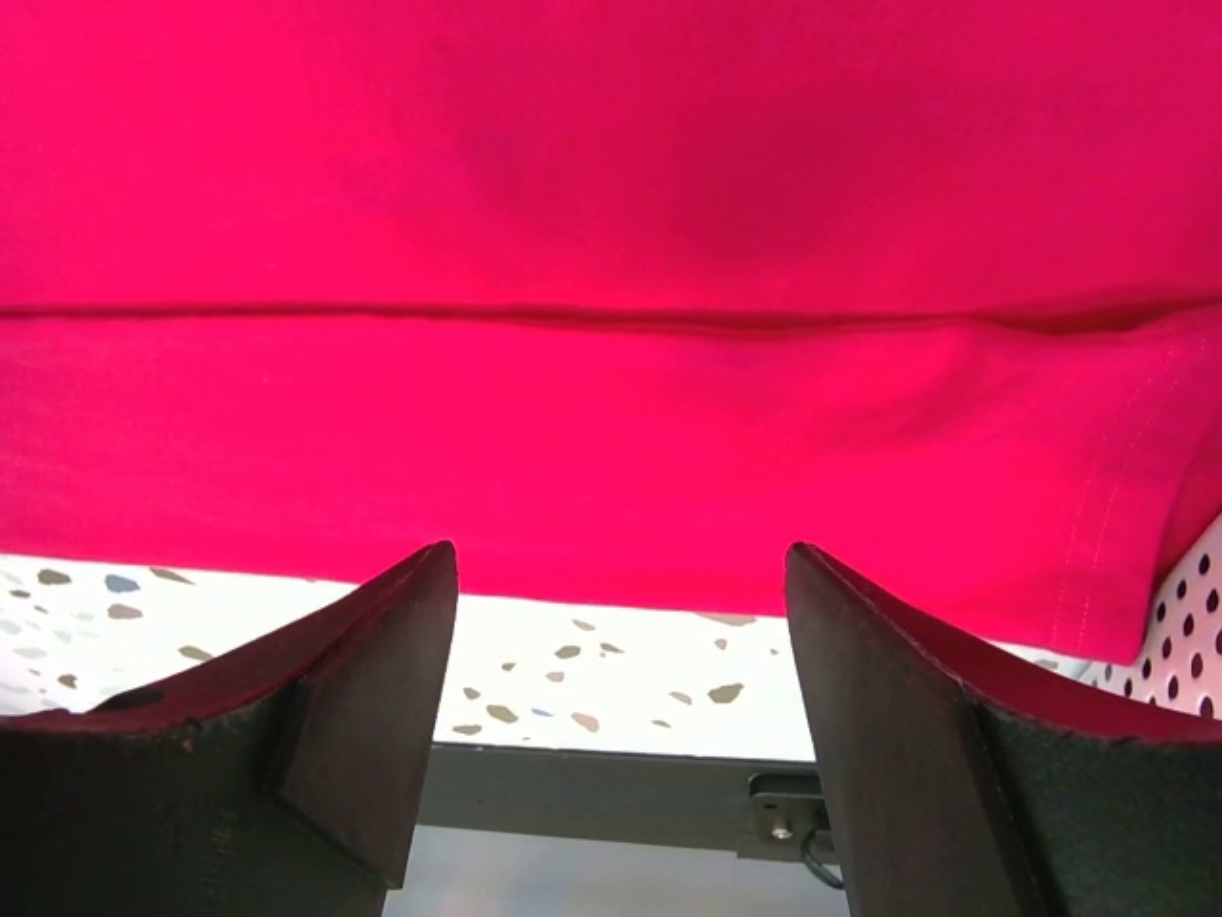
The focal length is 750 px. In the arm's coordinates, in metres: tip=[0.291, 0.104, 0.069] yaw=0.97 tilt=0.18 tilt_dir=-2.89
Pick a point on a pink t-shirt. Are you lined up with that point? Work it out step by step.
Pink t-shirt: at (631, 297)
Going straight down, the gripper lands at: (654, 375)
Error right in the picture ≈ -0.006 m
Error up in the picture ≈ 0.023 m
Picture right, in the arm's axes = (cos(yaw), sin(yaw)) = (cos(0.97), sin(0.97)) = (0.565, 0.825)
Picture up, in the arm's axes = (-sin(yaw), cos(yaw)) = (-0.825, 0.565)
Move = error right × picture right + error up × picture up = -0.006 × (0.565, 0.825) + 0.023 × (-0.825, 0.565) = (-0.022, 0.008) m
New position = tip + move = (0.291, 0.104) + (-0.022, 0.008) = (0.269, 0.112) m
Distance to move = √((-0.022)² + 0.008²) = 0.023 m
Lined up (within 0.02 m)? 0.023 ≥ 0.02, so no
